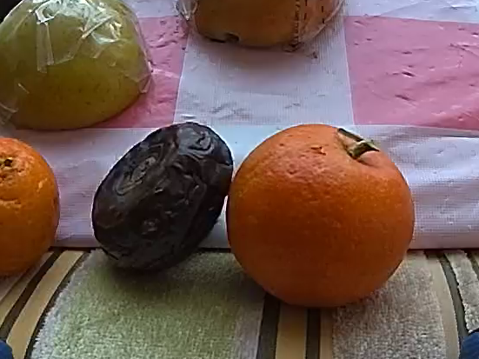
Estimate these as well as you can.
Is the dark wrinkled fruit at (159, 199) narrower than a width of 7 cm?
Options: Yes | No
Yes
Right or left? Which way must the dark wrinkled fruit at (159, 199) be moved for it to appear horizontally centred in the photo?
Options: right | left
right
